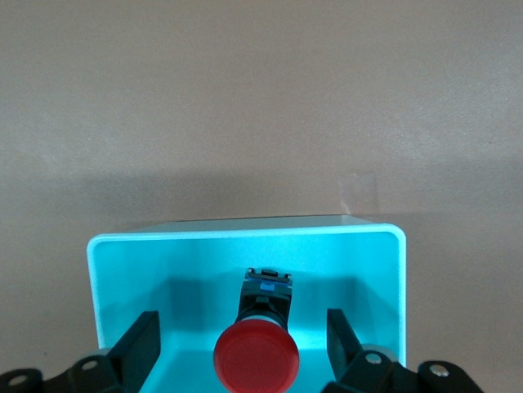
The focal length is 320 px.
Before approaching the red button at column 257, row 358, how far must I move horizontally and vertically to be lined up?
right: 0.7 cm, down: 0.5 cm
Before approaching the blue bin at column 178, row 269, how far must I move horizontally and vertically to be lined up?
left: 4.9 cm, up: 0.9 cm
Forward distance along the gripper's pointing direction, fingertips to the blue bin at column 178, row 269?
5.6 cm
